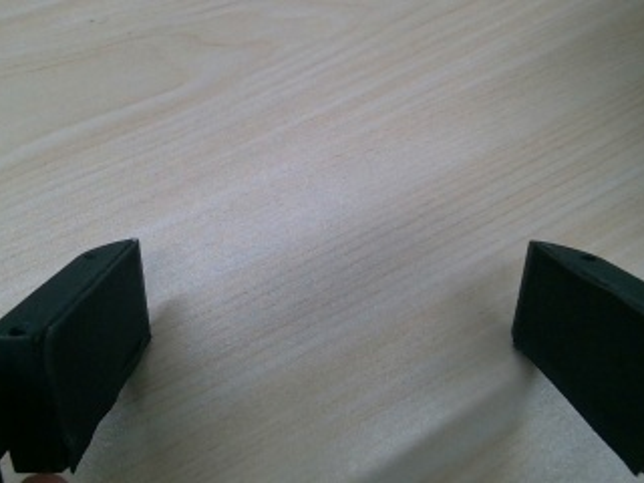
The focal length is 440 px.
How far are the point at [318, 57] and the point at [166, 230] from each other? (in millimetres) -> 76 mm
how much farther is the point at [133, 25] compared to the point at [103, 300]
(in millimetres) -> 75 mm
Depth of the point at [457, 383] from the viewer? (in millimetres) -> 99 mm
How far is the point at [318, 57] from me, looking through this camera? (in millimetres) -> 143 mm
